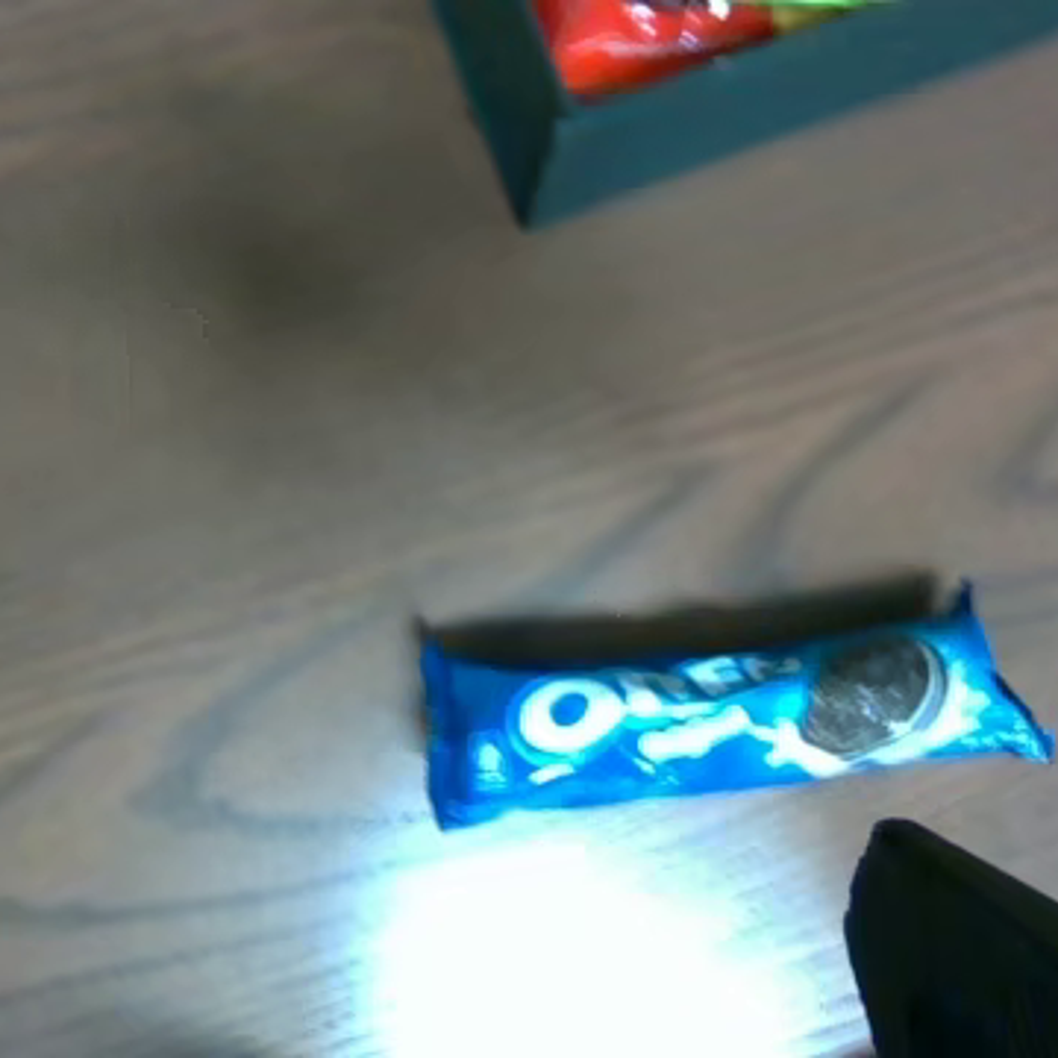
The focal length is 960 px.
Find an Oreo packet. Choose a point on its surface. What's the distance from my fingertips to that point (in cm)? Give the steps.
Where the fingertips would meet: pixel (394, 867), depth ≈ 9.5 cm
Oreo packet: pixel (889, 695), depth ≈ 27.4 cm
Ahead = object depth − fingertip depth = 27.4 − 9.5 = 17.9 cm
Right of the fingertips ≈ 14.1 cm
Down from the fingertips ≈ 1.4 cm
Straight-line distance = √(ahead² + right² + down²) = √(17.9² + 14.1² + 1.4²) = 22.8 cm
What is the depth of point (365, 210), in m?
0.328
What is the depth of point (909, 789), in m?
0.315
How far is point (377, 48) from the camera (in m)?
0.332
